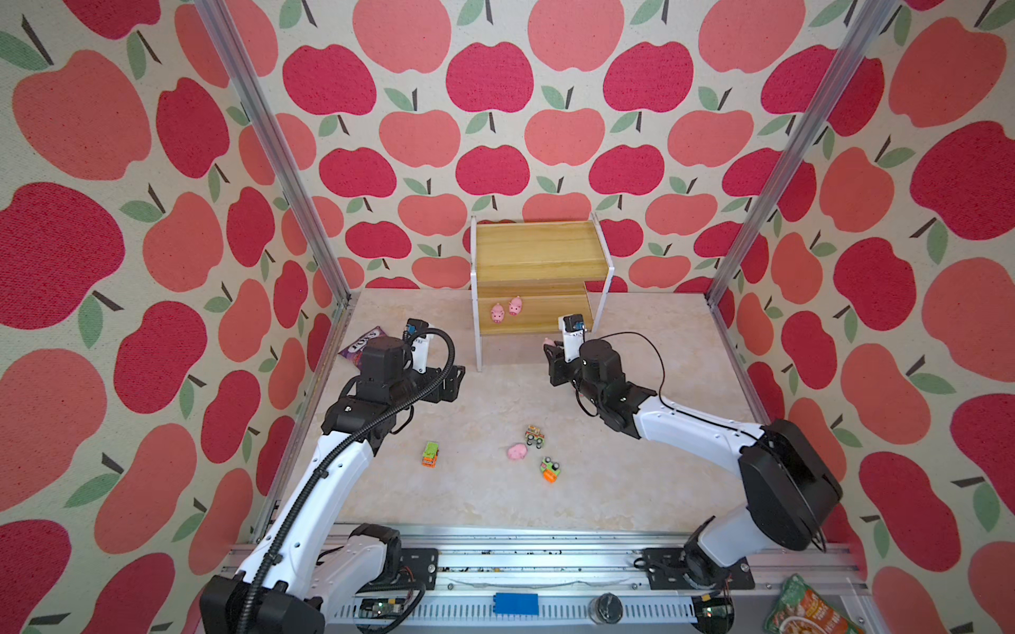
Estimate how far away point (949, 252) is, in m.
0.59
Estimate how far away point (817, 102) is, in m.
0.82
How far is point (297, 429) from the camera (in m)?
1.00
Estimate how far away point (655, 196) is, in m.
1.03
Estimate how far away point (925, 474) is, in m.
0.63
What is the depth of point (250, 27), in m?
0.74
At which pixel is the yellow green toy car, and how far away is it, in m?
(534, 436), 0.903 m
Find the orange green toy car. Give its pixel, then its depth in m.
(430, 456), 0.875 m
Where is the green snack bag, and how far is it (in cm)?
(801, 609), 70.0 cm
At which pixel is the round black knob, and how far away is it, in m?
(606, 608), 0.628 m
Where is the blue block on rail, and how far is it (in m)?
(503, 603), 0.703 m
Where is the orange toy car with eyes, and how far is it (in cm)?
(550, 469), 85.9 cm
